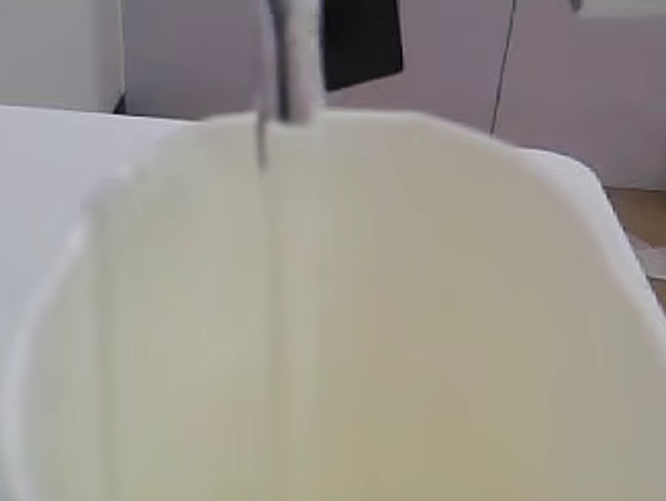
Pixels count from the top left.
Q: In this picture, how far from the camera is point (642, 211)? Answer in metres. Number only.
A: 2.07
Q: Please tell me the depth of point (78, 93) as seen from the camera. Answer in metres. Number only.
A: 1.71
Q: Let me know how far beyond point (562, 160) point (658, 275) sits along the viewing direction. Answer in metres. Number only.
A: 1.36
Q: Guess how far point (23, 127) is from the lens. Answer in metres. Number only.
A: 0.47
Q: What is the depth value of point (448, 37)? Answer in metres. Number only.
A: 1.93
